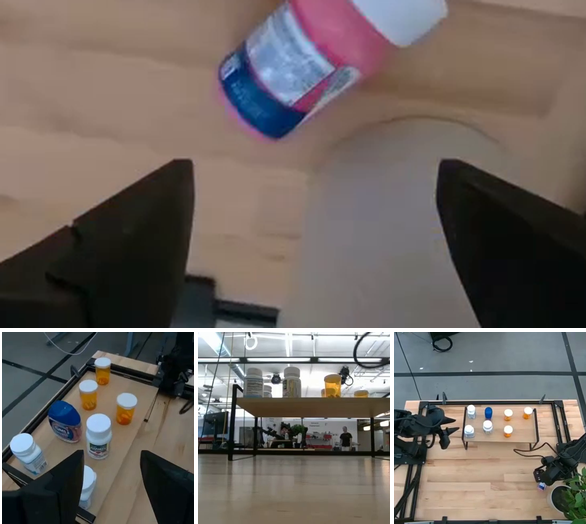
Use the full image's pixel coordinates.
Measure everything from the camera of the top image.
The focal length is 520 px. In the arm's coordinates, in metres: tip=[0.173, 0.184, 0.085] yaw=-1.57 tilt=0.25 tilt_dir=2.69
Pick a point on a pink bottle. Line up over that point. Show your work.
Pink bottle: pixel (325, 39)
Spot straight below the gripper: (328, 38)
Offset right in the picture ≈ -0.001 m
Offset up in the picture ≈ 0.000 m
Picture right, in the arm's axes = (cos(yaw), sin(yaw)) = (cos(-1.57), sin(-1.57)) = (0.001, -1.000)
Picture up, in the arm's axes = (-sin(yaw), cos(yaw)) = (1.000, 0.001)
Move = offset right × picture right + offset up × picture up = -0.001 × (0.001, -1.000) + 0.000 × (1.000, 0.001) = (0.000, 0.001) m
Goal = tip + move = (0.173, 0.184) + (0.000, 0.001) = (0.173, 0.185) m
Length of the move = √(0.000² + 0.001²) = 0.001 m
Lined up to begin with (within 0.02 m)? 0.001 < 0.02, so yes
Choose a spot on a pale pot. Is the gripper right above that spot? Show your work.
Pale pot: pixel (389, 231)
Spot straight below the gripper: (328, 38)
Offset right in the picture ≈ 0.023 m
Offset up in the picture ≈ -0.052 m
Picture right, in the arm's axes = (cos(yaw), sin(yaw)) = (cos(-1.57), sin(-1.57)) = (0.001, -1.000)
Picture up, in the arm's axes = (-sin(yaw), cos(yaw)) = (1.000, 0.001)
Move = offset right × picture right + offset up × picture up = 0.023 × (0.001, -1.000) + (-0.052) × (1.000, 0.001) = (-0.052, -0.023) m
Goal = tip + move = (0.173, 0.184) + (-0.052, -0.023) = (0.121, 0.161) m
Length of the move = √((-0.052)² + (-0.023)²) = 0.057 m
Lined up (within 0.02 m)? 0.057 ≥ 0.02, so no
